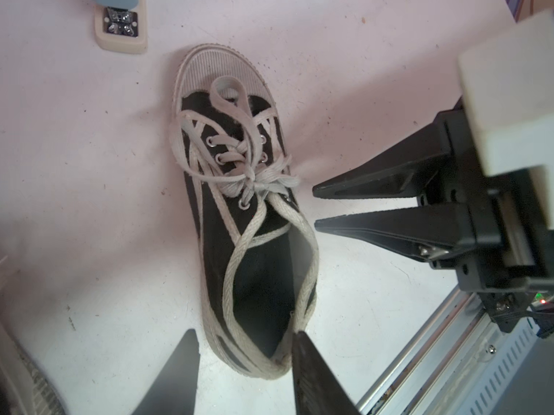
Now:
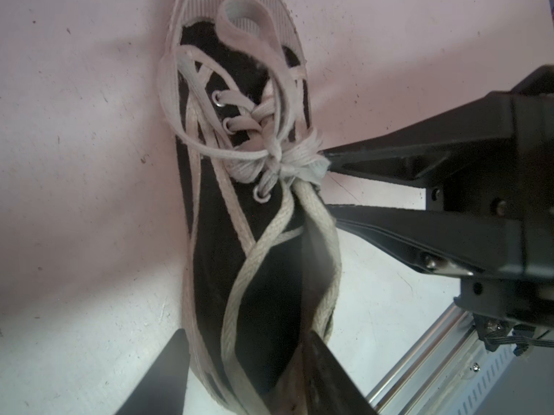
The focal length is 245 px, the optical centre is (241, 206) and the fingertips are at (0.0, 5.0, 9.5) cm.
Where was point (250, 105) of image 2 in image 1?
[235, 142]
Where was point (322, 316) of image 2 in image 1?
[306, 289]
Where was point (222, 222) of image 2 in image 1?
[218, 225]
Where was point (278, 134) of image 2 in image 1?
[251, 163]
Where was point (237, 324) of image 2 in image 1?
[233, 293]
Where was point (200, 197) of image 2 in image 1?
[203, 211]
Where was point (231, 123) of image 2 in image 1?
[221, 157]
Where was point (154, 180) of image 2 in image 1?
[172, 206]
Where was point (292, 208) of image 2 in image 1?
[265, 211]
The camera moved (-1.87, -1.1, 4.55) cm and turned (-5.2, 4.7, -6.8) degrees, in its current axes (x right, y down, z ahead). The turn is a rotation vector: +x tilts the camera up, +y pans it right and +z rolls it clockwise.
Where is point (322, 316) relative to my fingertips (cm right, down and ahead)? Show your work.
Same point in image 1: (306, 289)
Lens distortion: small
Corrected for the turn = (306, 289) rotated by (5.2, -4.7, 6.8) degrees = (275, 269)
Disparity in x = 275 − 322 = -47 px
Pixels from centre = 275 − 241 = 34 px
Depth = (focal length × move right − pixels from centre × move ahead) / disparity = (245 × (-1.87) − 34 × 4.55) / (-47) = (-458.15 − 154.7) / (-47) = -612.85 / (-47) = 13.0 cm
Right of the camera ≈ 4.3 cm
Down from the camera ≈ 5.5 cm
Offset = (right, down, depth) − fingertips = (4.3, 5.5, 13.0) − (0.0, 5.0, 9.5) = (4.3, 0.5, 3.5) cm
Between the fingers? no
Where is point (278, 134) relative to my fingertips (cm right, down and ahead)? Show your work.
Same point in image 1: (251, 163)
Lens distortion: small
Corrected for the turn = (251, 163) rotated by (5.2, -4.7, 6.8) degrees = (237, 140)
Disparity in x = 237 − 278 = -41 px
Pixels from centre = 237 − 241 = -4 px
Depth = (focal length × move right − pixels from centre × move ahead) / disparity = (245 × (-1.87) − (-4) × 4.55) / (-41) = (-458.15 − (-18.2)) / (-41) = -439.95 / (-41) = 10.7 cm
Right of the camera = (x − centre x) × depth / focal length = (278 − 241) × 10.7 / 245 = 1.6 cm
Down from the camera = (y − centre y) × depth / focal length = (134 − 206) × 10.7 / 245 = -3.1 cm
Offset = (right, down, depth) − fingertips = (1.6, -3.1, 10.7) − (0.0, 5.0, 9.5) = (1.6, -8.1, 1.2) cm
Between the fingers? no
